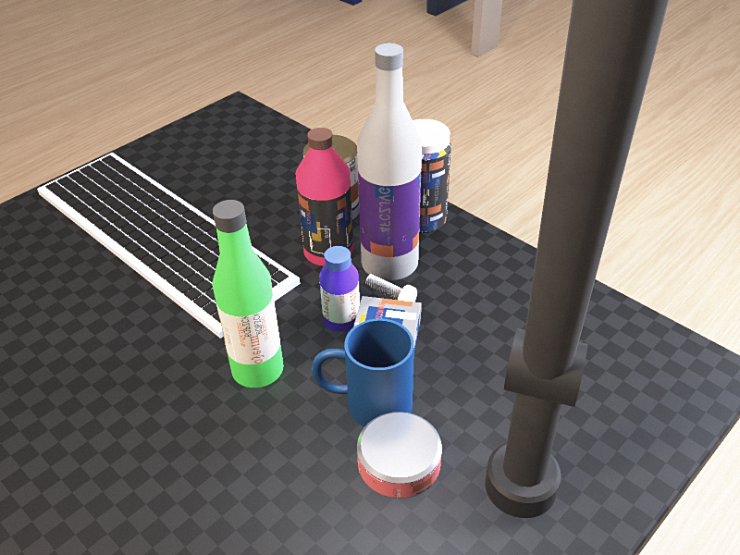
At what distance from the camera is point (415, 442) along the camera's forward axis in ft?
2.493

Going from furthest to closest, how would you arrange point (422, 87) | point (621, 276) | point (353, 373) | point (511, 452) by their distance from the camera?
point (422, 87), point (621, 276), point (353, 373), point (511, 452)

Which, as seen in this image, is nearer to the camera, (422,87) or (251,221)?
(251,221)

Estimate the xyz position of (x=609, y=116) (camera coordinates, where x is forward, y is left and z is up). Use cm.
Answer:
(37.4, -11.8, 7.9)

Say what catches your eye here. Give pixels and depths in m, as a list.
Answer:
- bottle (339, 289): 0.874 m
- mug (373, 383): 0.762 m

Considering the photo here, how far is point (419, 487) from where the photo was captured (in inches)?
29.25

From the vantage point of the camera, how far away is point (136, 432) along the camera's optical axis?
0.818 metres

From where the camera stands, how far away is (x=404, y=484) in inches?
28.82

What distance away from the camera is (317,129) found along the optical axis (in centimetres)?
92.0

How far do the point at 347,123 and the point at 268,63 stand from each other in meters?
0.528

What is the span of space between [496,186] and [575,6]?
6.293 feet

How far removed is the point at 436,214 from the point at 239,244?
36.9 centimetres

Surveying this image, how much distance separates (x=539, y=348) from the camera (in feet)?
1.886

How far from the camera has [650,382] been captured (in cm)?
85.5

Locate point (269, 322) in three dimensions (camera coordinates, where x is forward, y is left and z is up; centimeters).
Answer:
(80.9, 10.7, -4.8)

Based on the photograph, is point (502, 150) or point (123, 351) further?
point (502, 150)

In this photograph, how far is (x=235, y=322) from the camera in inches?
31.07

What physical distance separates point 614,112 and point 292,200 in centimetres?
78.2
